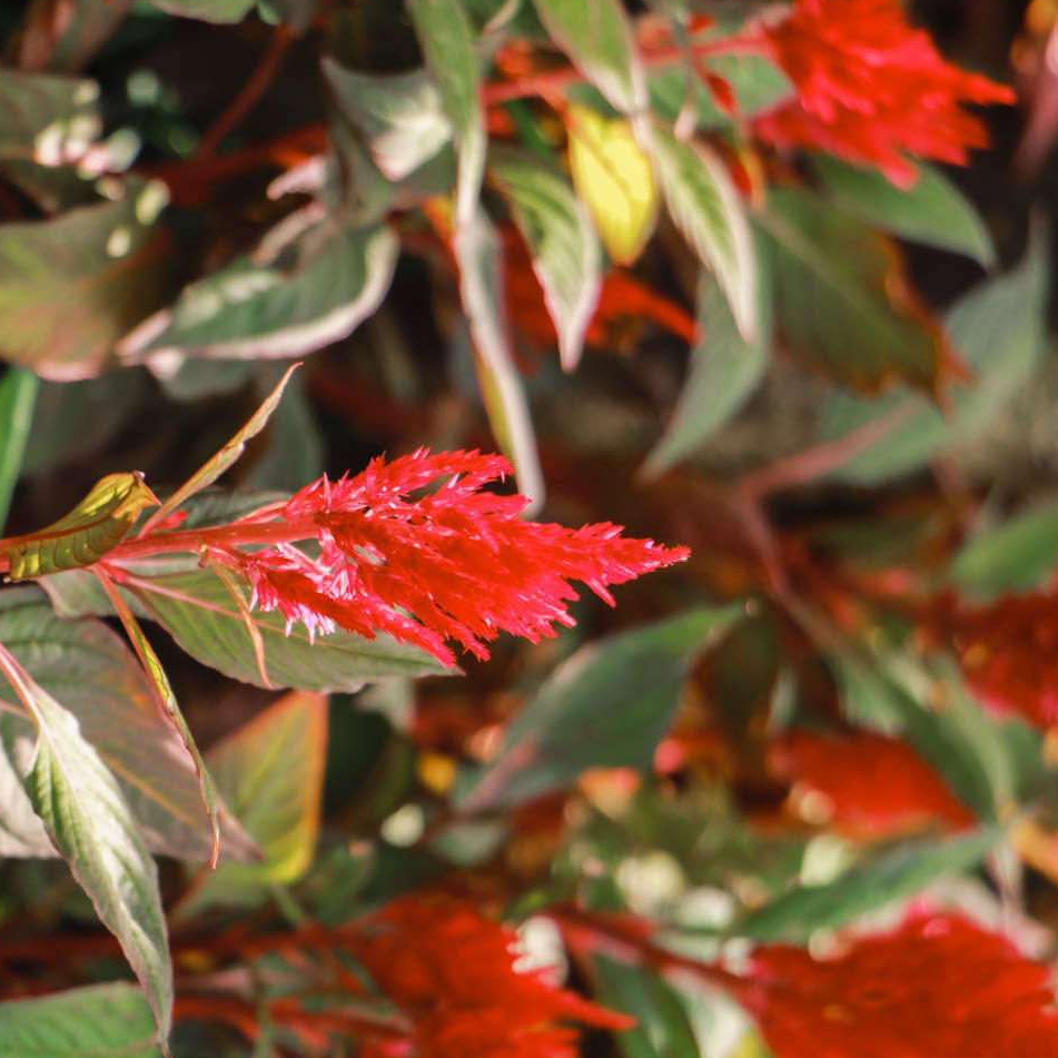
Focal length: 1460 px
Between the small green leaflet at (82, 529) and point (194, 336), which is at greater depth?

point (194, 336)

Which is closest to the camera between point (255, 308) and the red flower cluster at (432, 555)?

red flower cluster at (432, 555)

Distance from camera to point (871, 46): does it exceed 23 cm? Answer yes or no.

yes

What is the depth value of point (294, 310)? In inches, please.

12.6

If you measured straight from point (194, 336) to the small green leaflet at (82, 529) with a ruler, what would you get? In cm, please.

9.8

